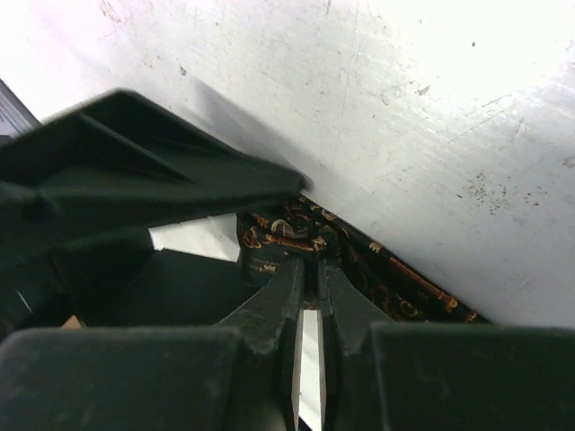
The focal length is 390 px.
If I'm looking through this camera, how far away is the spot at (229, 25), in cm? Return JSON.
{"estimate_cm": 13.8}
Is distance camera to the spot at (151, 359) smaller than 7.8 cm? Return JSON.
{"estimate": true}
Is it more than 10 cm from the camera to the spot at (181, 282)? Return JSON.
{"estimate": true}
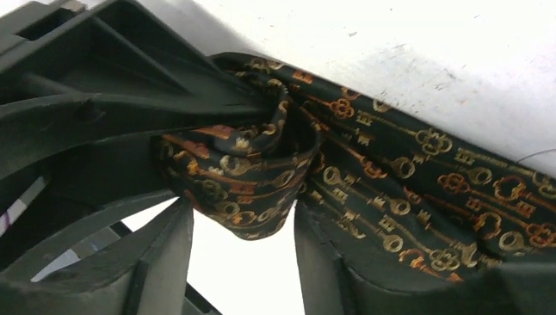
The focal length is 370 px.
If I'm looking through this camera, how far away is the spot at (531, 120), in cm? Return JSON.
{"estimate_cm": 12.8}
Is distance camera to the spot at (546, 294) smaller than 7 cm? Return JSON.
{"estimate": true}
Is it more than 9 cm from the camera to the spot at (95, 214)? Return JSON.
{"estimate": true}
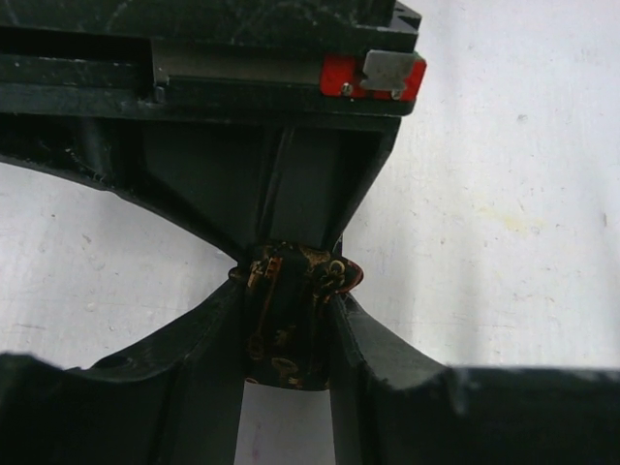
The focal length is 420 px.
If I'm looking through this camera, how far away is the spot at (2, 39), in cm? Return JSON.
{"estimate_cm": 6.4}
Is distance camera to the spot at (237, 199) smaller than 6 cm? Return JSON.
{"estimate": false}
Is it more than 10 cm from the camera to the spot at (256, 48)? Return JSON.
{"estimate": false}
